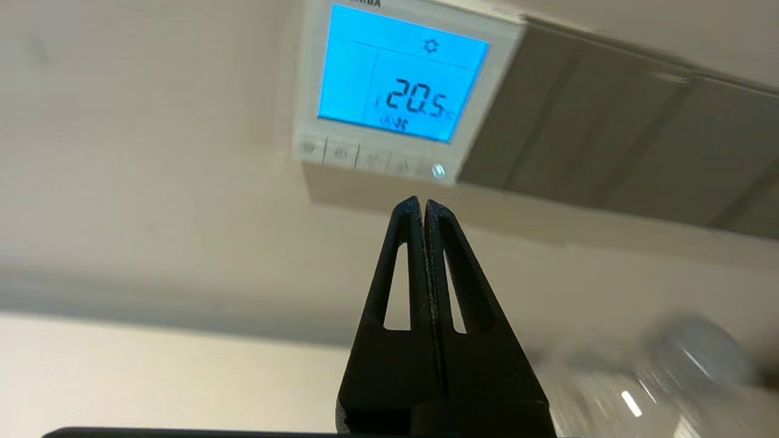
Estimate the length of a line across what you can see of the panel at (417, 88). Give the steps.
Actual size ≈ 8.4 cm
Endpoints: (298, 69), (491, 101)
Size in pixels = √((491 − 298)² + (101 − 69)²) = 196 px
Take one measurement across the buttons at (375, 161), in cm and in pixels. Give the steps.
Actual size ≈ 1.5 cm
Endpoints: (357, 157), (387, 164)
Size in pixels = √((387 − 357)² + (164 − 157)²) = 31 px
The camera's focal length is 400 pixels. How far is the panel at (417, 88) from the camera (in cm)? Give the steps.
Distance from the camera = focal length × actual size / size in pixels = 400 × 8.4 / 196 = 17.1 cm
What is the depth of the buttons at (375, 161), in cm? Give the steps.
Distance from the camera = focal length × actual size / size in pixels = 400 × 1.5 / 31 = 19.4 cm
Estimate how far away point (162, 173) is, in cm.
22.3
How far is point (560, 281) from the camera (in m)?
0.294
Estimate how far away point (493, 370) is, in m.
0.073
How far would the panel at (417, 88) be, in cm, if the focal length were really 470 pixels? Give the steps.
Distance from the camera = focal length × actual size / size in pixels = 470 × 8.4 / 196 = 20.1 cm
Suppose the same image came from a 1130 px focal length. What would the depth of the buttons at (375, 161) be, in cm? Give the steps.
Distance from the camera = focal length × actual size / size in pixels = 1130 × 1.5 / 31 = 54.7 cm
